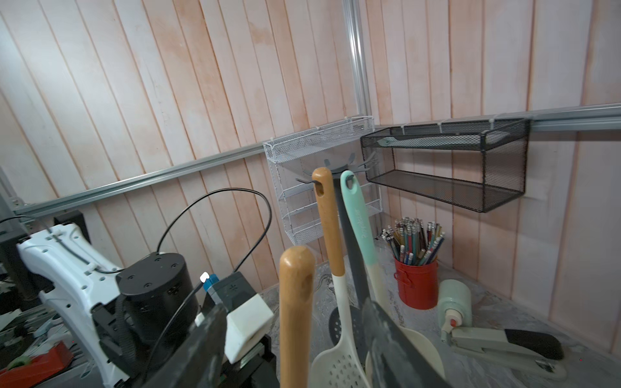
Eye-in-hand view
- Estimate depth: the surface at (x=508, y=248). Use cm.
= 49.6
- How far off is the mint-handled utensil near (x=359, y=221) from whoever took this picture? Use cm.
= 23.6
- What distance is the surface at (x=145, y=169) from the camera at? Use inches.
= 25.0
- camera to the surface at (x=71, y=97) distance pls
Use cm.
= 54.8
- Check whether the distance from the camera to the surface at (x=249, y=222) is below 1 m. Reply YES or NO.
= YES.
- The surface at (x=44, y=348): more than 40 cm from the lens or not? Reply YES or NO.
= YES.
